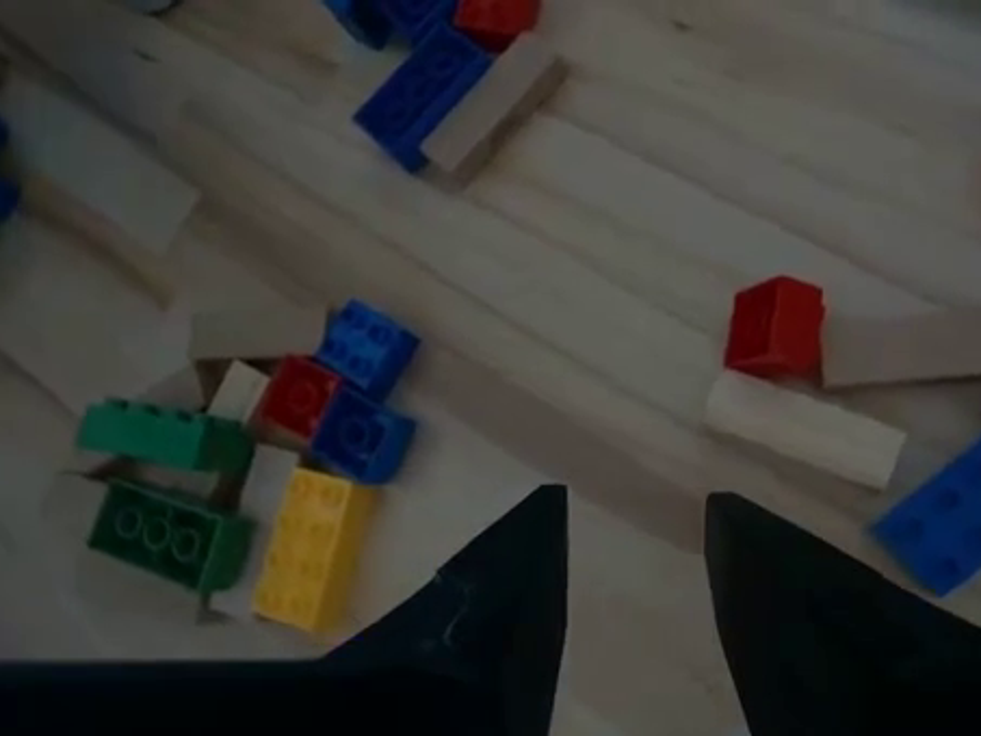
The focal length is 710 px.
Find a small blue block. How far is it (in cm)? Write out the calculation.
Location: (362, 436)
Edge pixels: (324, 419), (401, 459)
Apparent size = √((401 - 324)² + (459 - 419)²) = 87 px
True size ≈ 3.8 cm
Depth = focal length · true size / apparent size = 710 · 3.8 / 87 = 31.0 cm
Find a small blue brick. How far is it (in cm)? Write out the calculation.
Location: (367, 349)
Edge pixels: (327, 324), (401, 374)
Apparent size = √((401 - 327)² + (374 - 324)²) = 89 px
True size ≈ 4.0 cm
Depth = focal length · true size / apparent size = 710 · 4.0 / 89 = 31.9 cm
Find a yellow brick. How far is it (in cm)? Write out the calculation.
Location: (328, 505)
Edge pixels: (291, 624), (335, 479)
Apparent size = √((335 - 291)² + (624 - 479)²) = 152 px
True size ≈ 6.2 cm
Depth = focal length · true size / apparent size = 710 · 6.2 / 152 = 29.0 cm
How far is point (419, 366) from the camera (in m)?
0.33
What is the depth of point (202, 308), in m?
0.36
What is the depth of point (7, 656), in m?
0.35
